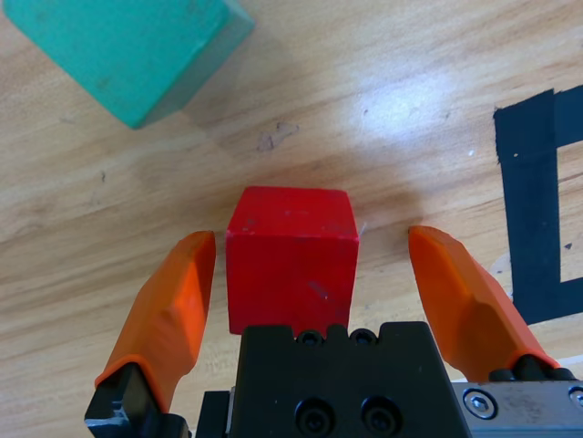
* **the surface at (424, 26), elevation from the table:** 0.0 in.
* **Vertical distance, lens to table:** 5.2 in.
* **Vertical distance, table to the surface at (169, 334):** 2.4 in.
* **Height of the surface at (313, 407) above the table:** 3.5 in.
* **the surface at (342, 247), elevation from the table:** 1.6 in.
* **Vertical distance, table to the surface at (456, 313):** 1.9 in.
